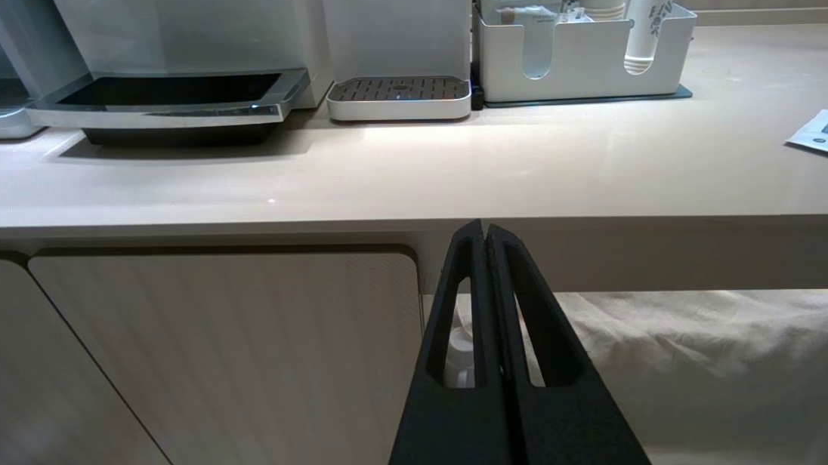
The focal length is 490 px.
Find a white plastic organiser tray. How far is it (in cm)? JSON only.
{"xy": [588, 74], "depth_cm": 66.1}
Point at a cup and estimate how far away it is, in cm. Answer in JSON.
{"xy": [651, 17], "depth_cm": 63.1}
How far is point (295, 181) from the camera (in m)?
0.529
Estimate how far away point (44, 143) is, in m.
0.626
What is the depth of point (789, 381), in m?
0.756
